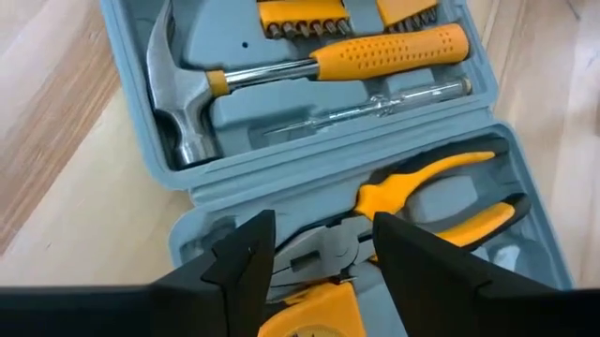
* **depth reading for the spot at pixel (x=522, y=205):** 17.5 cm
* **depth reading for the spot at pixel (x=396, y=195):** 15.2 cm
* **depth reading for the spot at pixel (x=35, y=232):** 12.6 cm
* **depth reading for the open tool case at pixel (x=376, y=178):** 15.6 cm
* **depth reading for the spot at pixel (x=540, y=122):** 22.9 cm
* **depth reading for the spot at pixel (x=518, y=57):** 23.5 cm
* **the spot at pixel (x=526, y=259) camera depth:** 18.3 cm
